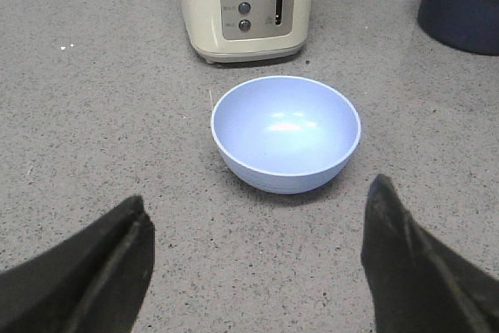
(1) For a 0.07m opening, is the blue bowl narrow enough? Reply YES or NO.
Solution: NO
